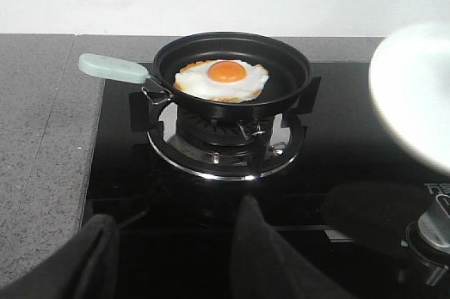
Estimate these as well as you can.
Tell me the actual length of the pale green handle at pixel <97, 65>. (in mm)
My estimate is 63 millimeters.
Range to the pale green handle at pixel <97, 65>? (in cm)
About 37.1 centimeters from the camera.
